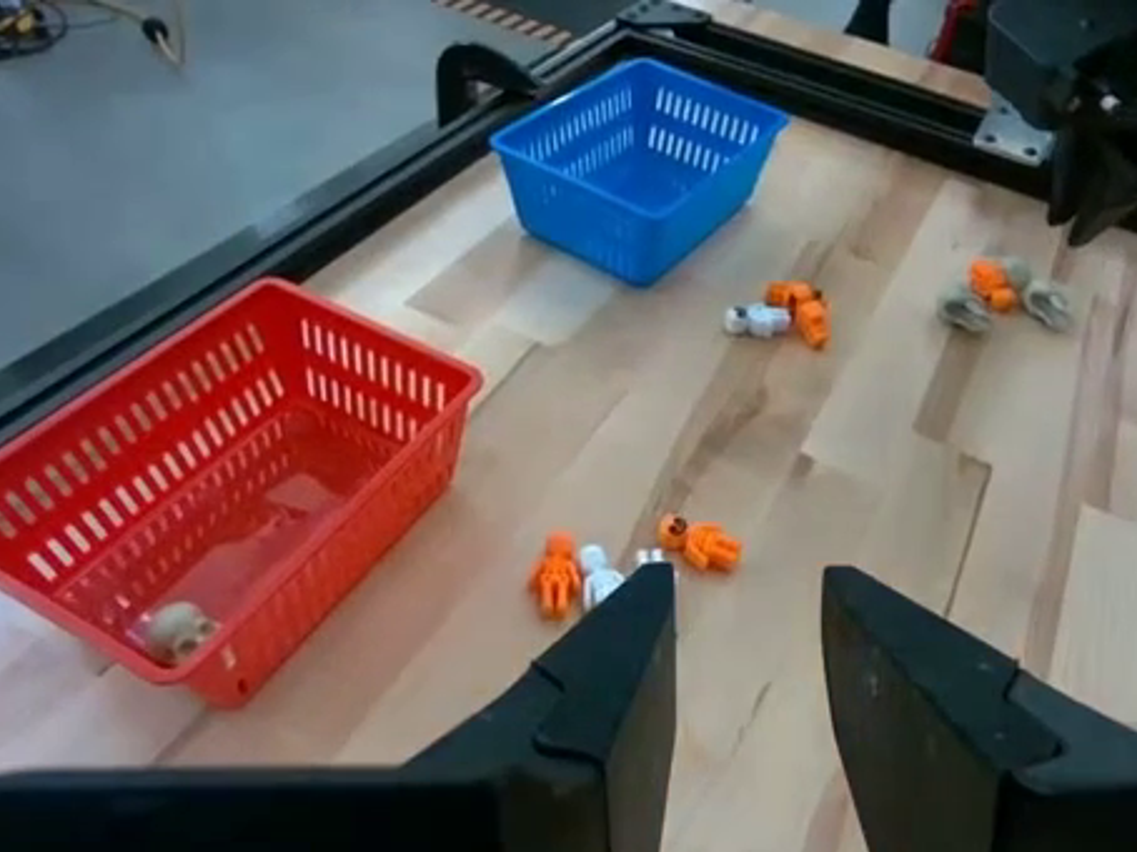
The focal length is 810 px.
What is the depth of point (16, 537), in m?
0.28
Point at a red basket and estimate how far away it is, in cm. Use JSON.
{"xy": [21, 512], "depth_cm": 27.5}
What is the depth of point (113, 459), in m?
0.30
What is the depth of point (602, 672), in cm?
7.4
